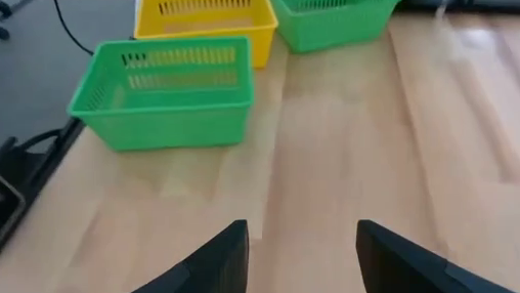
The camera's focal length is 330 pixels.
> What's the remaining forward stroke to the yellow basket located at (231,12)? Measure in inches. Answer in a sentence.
Along the gripper's pointing direction, the yellow basket located at (231,12) lies ahead of the fingertips by 15.6 inches.
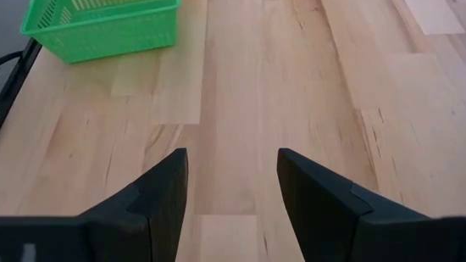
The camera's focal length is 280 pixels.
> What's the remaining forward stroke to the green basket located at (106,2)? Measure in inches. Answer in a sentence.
Along the gripper's pointing direction, the green basket located at (106,2) lies ahead of the fingertips by 10.7 inches.
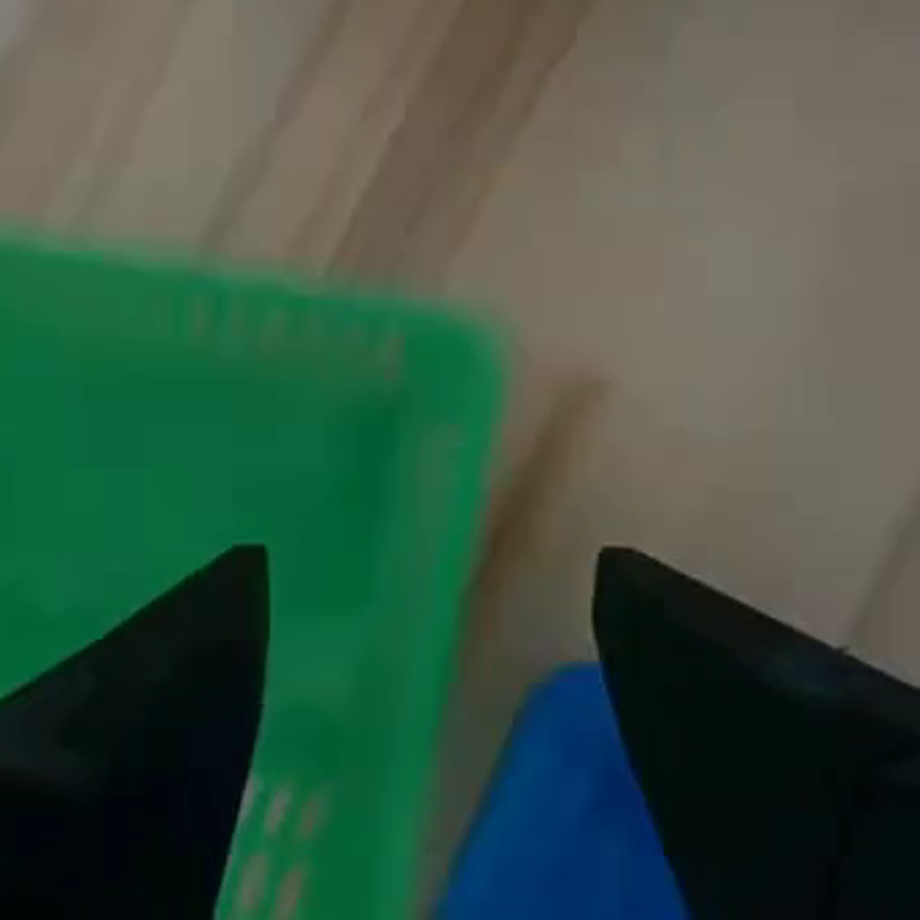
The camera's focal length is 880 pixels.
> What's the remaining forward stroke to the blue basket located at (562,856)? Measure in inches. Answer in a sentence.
Along the gripper's pointing direction, the blue basket located at (562,856) lies ahead of the fingertips by 1.9 inches.
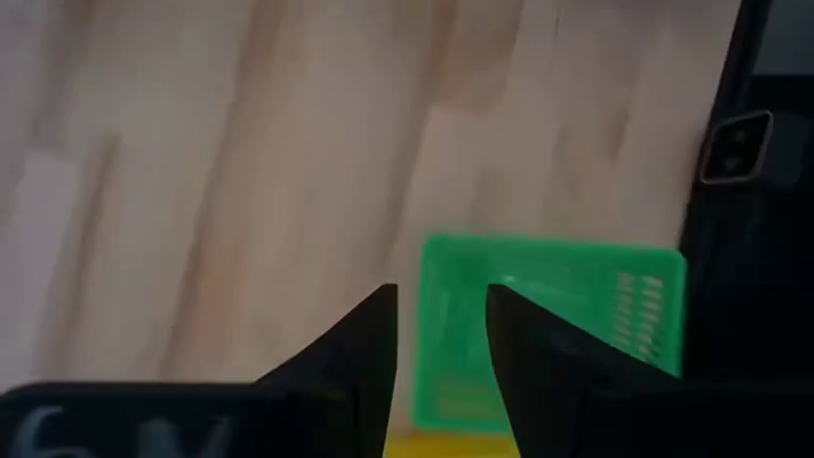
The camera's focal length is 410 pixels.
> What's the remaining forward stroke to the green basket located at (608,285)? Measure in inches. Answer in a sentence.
Along the gripper's pointing direction, the green basket located at (608,285) lies ahead of the fingertips by 5.6 inches.
